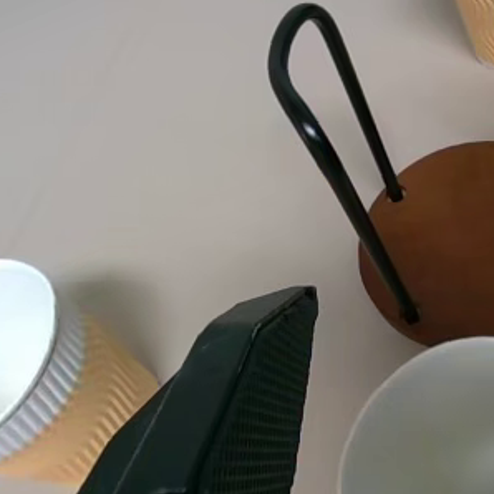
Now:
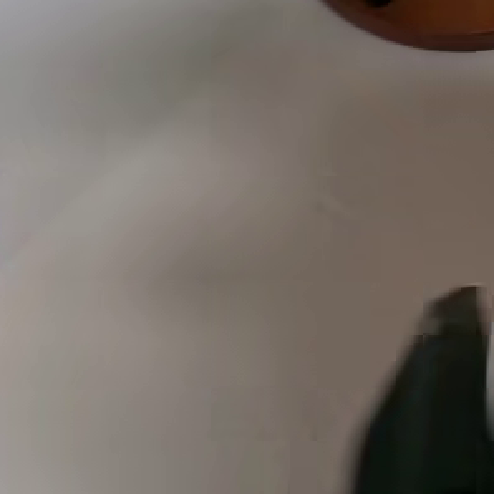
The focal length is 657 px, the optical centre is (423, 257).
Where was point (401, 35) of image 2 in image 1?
[423, 340]
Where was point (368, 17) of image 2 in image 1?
[404, 328]
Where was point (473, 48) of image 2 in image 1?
hidden
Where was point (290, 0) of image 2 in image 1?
[362, 312]
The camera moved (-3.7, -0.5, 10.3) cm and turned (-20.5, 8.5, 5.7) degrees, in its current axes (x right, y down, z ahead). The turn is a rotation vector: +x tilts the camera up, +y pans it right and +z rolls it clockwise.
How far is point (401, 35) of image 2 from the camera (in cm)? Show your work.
Match in image 1: (423, 340)
Lens distortion: small
Corrected for the turn = (423, 340) rotated by (20.5, -8.5, -5.7) degrees = (319, 106)
Shift in x = 319 - 401 = -82 px
Pixels from centre = 319 - 423 = -104 px
Depth = (focal length · move right - pixels from centre · move ahead) / shift = (657 · (-3.7) - (-104) · 10.3) / (-82) = (-2430.9 - (-1071.2)) / (-82) = -1359.7 / (-82) = 16.6 cm
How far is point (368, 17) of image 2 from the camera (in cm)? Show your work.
Match in image 1: (404, 328)
Lens distortion: small
Corrected for the turn = (404, 328) rotated by (20.5, -8.5, -5.7) degrees = (298, 95)
Shift in y = 95 - 17 = 78 px
Pixels from centre = 95 - 257 = -162 px
Depth = (focal length · move down - pixels from centre · move ahead) / shift = (657 · (-0.5) - (-162) · 10.3) / 78 = (-328.5 - (-1668.6)) / 78 = 1340.1 / 78 = 17.2 cm
